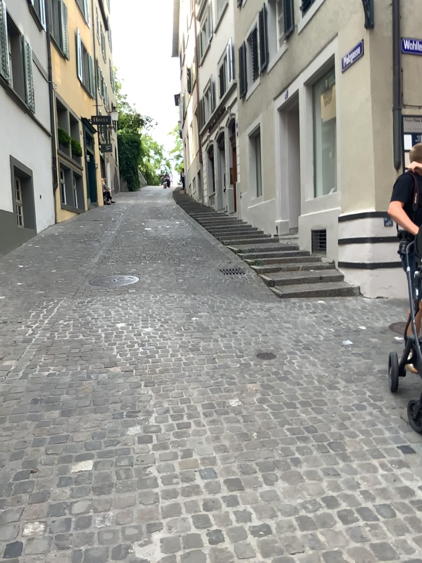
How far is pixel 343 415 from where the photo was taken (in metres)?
3.00

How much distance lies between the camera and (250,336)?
455 cm

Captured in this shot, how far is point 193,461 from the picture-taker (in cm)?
252

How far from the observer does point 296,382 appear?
3.51 metres

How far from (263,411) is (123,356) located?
1473mm

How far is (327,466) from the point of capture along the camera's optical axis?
2.47 meters

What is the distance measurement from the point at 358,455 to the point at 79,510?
4.88 ft

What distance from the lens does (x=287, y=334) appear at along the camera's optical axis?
15.1 feet

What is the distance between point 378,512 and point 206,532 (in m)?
0.79

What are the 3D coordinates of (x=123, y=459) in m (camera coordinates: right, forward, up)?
(-0.47, 2.53, -1.00)

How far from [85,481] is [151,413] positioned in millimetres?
761

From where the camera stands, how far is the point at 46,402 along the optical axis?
3201mm

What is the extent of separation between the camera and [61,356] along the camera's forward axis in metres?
4.02

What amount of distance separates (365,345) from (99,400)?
2414mm

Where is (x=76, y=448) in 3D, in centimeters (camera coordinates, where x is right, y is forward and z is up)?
(-75, 263, -98)

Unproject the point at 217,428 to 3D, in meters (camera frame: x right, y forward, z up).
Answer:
(0.05, 2.86, -0.94)

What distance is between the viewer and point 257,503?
7.15ft
